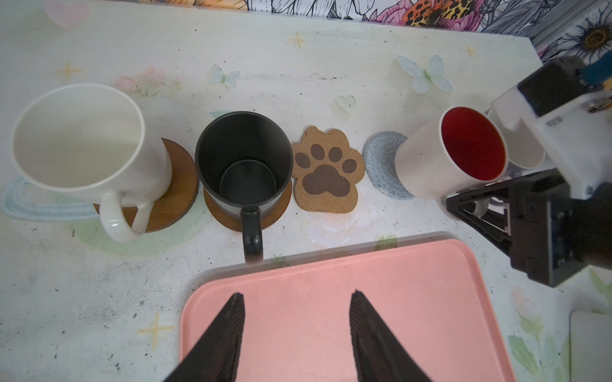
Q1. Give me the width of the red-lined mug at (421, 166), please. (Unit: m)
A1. 0.076 m

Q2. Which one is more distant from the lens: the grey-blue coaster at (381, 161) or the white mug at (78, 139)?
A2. the grey-blue coaster

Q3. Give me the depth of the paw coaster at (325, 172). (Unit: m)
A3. 0.300 m

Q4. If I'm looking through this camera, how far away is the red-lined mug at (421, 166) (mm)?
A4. 243 mm

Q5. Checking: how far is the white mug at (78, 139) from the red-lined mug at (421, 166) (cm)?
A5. 33.4 cm

